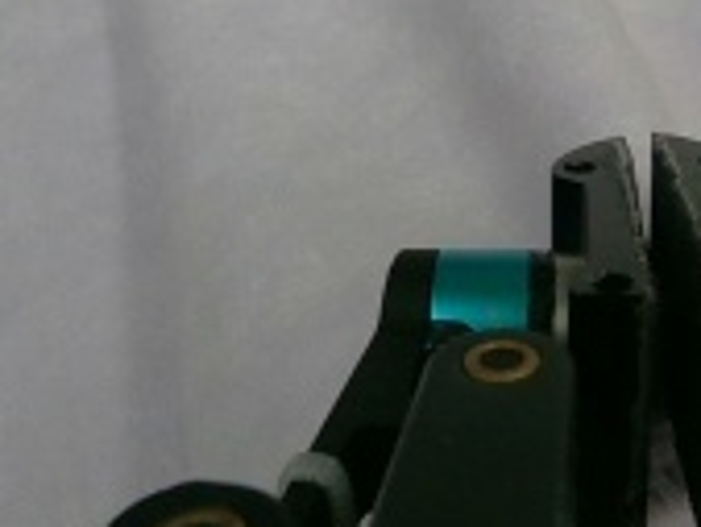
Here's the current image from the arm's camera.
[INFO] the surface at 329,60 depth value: 0.193 meters
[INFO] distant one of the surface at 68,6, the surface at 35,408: the surface at 68,6
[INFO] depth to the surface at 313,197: 0.180 meters
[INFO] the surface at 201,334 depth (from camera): 0.176 meters
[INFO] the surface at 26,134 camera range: 0.206 meters
